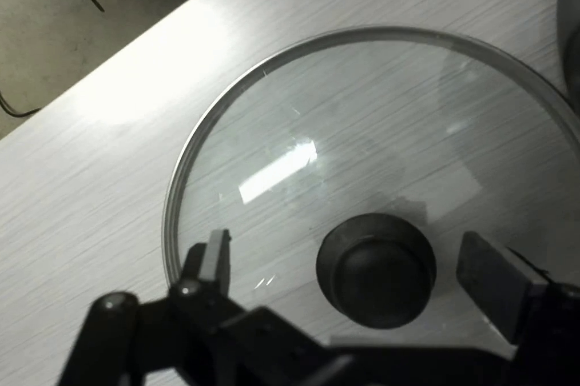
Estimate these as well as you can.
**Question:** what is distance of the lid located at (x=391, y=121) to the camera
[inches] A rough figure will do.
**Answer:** 9

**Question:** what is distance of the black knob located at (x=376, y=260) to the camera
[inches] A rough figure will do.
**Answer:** 7

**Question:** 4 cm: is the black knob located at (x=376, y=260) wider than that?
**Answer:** yep

